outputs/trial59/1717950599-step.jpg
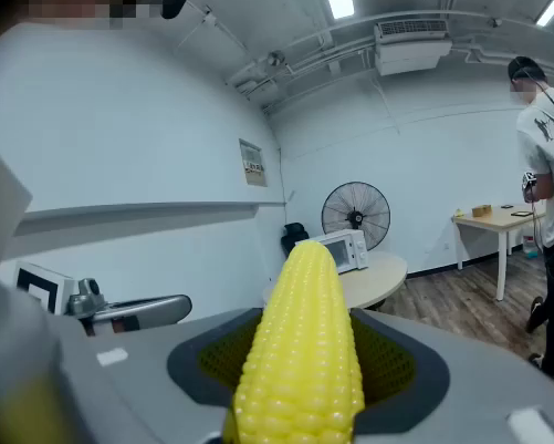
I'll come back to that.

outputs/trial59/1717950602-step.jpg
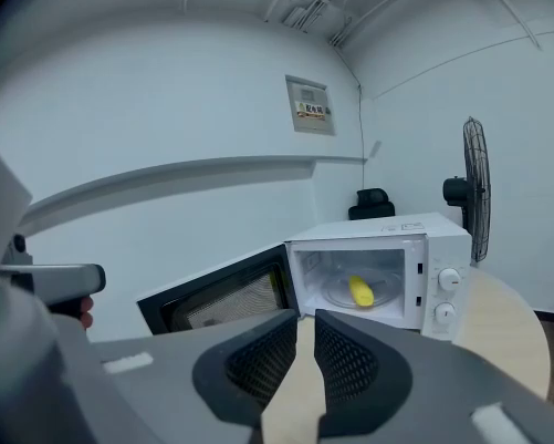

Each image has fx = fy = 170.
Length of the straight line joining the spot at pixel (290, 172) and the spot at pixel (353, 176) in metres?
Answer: 0.65 metres.
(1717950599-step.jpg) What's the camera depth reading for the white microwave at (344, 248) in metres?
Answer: 1.03 metres.
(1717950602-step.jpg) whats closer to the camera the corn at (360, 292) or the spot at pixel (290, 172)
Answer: The corn at (360, 292).
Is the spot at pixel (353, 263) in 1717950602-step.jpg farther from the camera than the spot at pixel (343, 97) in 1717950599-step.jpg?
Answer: No.
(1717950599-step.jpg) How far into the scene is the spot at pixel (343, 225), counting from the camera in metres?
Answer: 1.71 metres.
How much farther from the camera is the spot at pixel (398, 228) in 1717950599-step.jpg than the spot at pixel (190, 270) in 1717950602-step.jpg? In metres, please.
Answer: 0.75 metres.
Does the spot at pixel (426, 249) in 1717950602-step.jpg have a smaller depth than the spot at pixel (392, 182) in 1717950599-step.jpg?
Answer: Yes.
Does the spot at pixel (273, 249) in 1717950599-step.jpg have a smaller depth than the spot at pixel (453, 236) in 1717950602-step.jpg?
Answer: No.
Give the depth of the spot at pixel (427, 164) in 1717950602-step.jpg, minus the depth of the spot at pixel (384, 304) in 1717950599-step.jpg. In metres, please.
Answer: -0.48 metres.
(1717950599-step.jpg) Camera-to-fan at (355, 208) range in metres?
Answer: 1.66 metres.
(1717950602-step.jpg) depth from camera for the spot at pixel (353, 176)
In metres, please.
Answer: 1.48 metres.
